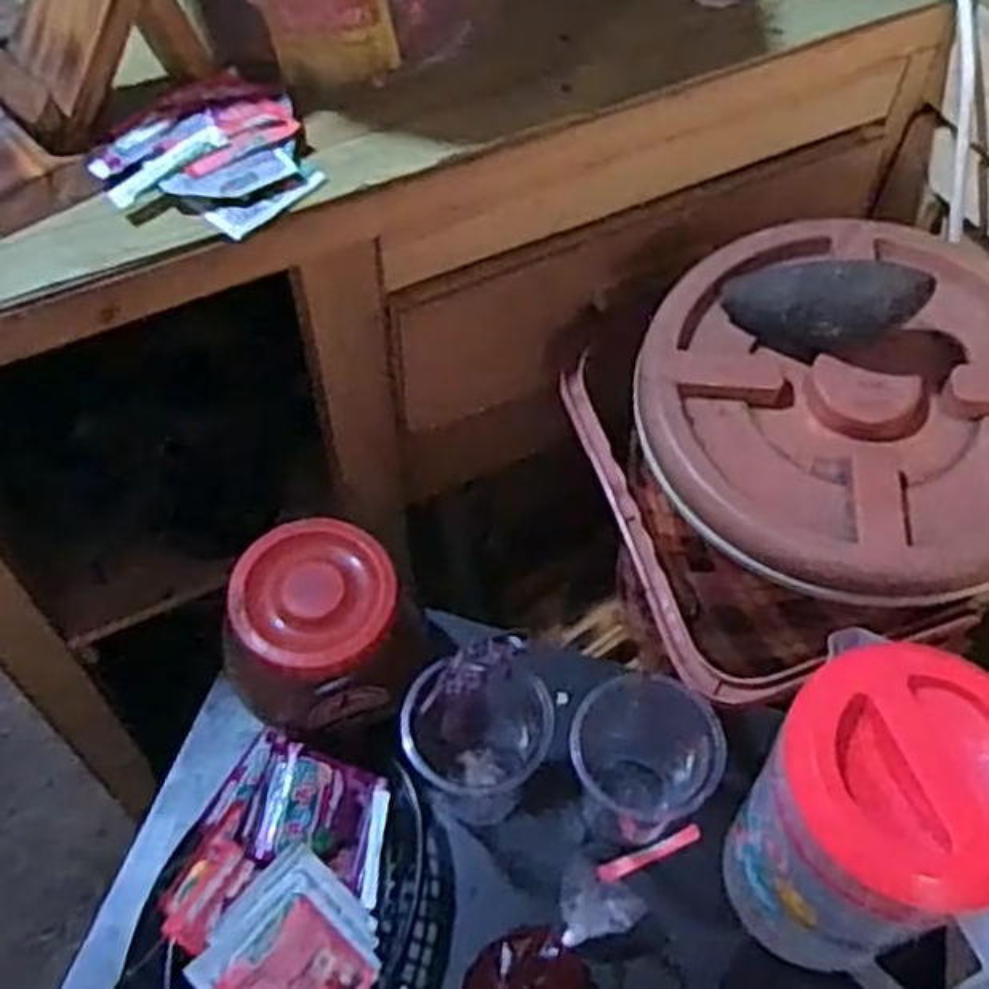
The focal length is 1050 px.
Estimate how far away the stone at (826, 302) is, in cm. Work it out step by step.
Opposite edges: (720, 303), (934, 291)
Real span: about 13.3 cm
Span in pixels = sqrt((934 - 720)^2 + (303 - 291)^2) = 214 px
Distance = focal length * real span / span in pixels = 1050 * 13.3 / 214 = 65.3 cm
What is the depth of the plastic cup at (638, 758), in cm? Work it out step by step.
Opposite edges: (638, 670), (638, 846)
Real span: about 11.2 cm
Span in pixels = 846 - 670 = 176 px
Distance = focal length * real span / span in pixels = 1050 * 11.2 / 176 = 66.8 cm
